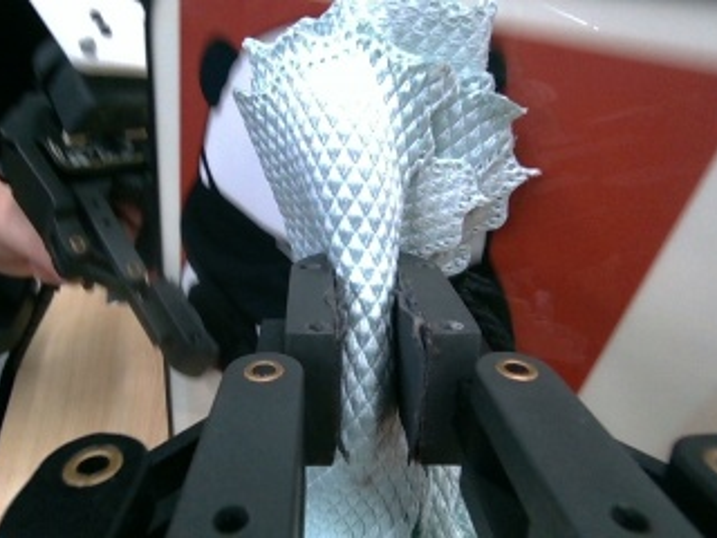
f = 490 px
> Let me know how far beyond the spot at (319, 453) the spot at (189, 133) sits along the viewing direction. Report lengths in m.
0.079 meters
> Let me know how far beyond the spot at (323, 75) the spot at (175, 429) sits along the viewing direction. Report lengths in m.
0.149 meters
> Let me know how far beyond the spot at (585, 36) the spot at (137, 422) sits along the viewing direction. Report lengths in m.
0.249 meters
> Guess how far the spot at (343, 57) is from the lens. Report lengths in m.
0.086 meters
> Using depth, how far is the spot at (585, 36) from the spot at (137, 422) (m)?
0.356 meters
